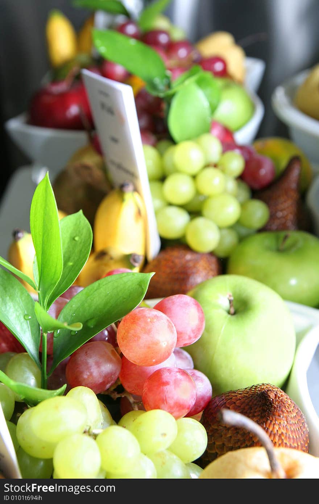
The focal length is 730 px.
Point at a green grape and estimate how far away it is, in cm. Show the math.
Location: (58, 418)
Opposite edges: (30, 425), (86, 412)
Apparent size = sqrt((86 - 30)^2 + (425 - 412)^2) = 57 px
Actual size: about 2.5 cm
Distance from the camera = focal length * actual size / apparent size = 730 * 2.5 / 57 = 32.0 cm
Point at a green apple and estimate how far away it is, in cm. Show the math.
Location: (243, 334)
Opposite edges: (226, 275), (256, 383)
Apparent size = sqrt((256 - 226)^2 + (383 - 275)^2) = 112 px
Actual size: about 6.5 cm
Distance from the camera = focal length * actual size / apparent size = 730 * 6.5 / 112 = 42.4 cm
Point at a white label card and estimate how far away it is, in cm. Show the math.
Location: (122, 143)
Opposite edges: (99, 76), (157, 253)
Apparent size = sqrt((157 - 99)^2 + (253 - 76)^2) = 186 px
Actual size: about 12.7 cm
Distance from the camera = focal length * actual size / apparent size = 730 * 12.7 / 186 = 49.8 cm
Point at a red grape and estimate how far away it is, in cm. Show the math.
Location: (146, 337)
Opposite edges: (119, 323), (173, 350)
Apparent size = sqrt((173 - 119)^2 + (350 - 323)^2) = 60 px
Actual size: about 2.9 cm
Distance from the camera = focal length * actual size / apparent size = 730 * 2.9 / 60 = 35.3 cm
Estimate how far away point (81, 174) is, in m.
0.58
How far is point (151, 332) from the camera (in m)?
0.35
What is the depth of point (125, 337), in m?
0.36
